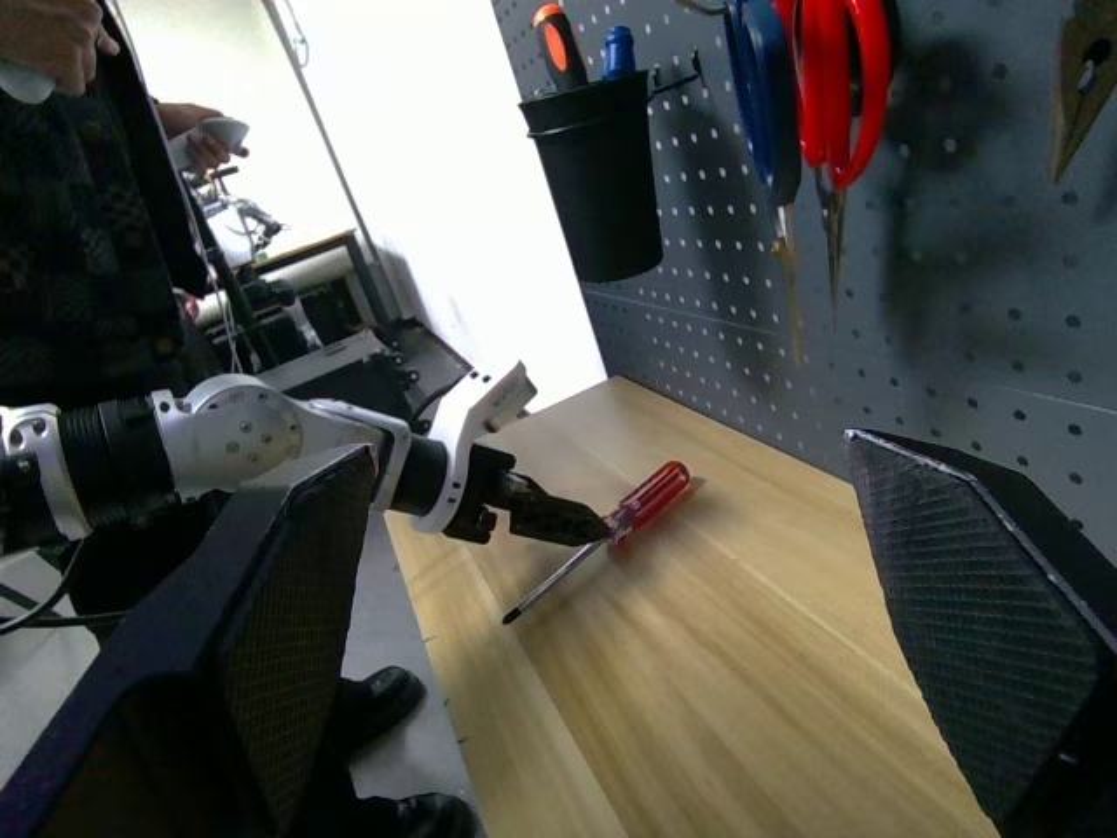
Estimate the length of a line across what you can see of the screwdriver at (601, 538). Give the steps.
True size ≈ 17.5 cm
Edges: (503, 621), (687, 468)
Apparent size = √((687 − 503)² + (621 − 468)²) = 239 px
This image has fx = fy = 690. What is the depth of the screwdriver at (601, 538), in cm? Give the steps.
Depth = focal length × true size ÷ apparent size = 690 × 17.5 ÷ 239 = 50.5 cm
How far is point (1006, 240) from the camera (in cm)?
28.7
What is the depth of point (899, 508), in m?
0.087
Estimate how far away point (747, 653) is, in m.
0.361
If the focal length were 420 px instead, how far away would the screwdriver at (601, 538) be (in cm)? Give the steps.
Depth = focal length × true size ÷ apparent size = 420 × 17.5 ÷ 239 = 30.8 cm
